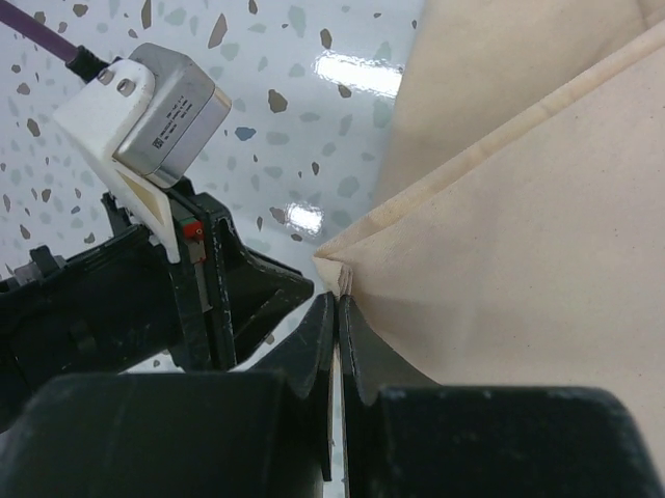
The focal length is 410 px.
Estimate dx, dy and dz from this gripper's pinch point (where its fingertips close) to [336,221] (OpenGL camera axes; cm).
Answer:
(-0.2, 4.4, -16.9)

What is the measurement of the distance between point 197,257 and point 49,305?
5.7 centimetres

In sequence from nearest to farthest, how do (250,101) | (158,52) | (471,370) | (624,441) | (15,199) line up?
1. (624,441)
2. (158,52)
3. (471,370)
4. (250,101)
5. (15,199)

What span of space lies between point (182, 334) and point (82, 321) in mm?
40

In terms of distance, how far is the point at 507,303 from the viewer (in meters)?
0.206

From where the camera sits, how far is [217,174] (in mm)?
351

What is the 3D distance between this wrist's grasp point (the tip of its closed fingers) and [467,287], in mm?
81

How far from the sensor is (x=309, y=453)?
5.7 cm

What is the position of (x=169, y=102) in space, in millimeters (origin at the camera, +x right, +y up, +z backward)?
(-57, 52, -136)

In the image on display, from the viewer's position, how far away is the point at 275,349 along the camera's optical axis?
0.093 metres

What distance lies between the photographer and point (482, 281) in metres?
0.202

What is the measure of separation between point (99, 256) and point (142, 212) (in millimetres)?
35

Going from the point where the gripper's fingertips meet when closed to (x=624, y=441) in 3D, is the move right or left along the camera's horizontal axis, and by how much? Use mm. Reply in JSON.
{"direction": "right", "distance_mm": 23}

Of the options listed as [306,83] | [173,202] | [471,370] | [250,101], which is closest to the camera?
[173,202]

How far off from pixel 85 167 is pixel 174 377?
459 millimetres

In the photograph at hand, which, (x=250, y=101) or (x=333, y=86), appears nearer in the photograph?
(x=333, y=86)

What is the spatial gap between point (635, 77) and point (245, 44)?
0.257 metres

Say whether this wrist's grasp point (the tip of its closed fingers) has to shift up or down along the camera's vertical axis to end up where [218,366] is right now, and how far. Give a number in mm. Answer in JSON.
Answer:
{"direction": "down", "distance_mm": 40}

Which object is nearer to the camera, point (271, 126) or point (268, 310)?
point (268, 310)

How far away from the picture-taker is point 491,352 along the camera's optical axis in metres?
0.210

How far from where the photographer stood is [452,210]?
0.189 metres

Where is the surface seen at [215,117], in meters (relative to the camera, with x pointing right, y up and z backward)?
(-0.046, 0.051, -0.150)

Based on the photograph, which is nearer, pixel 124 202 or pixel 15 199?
pixel 124 202

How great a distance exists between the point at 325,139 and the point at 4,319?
22.4 cm

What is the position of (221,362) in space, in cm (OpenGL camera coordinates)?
(-6.1, -5.5, -21.0)

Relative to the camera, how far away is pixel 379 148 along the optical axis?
0.292m

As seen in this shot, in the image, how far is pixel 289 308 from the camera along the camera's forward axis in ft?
0.854
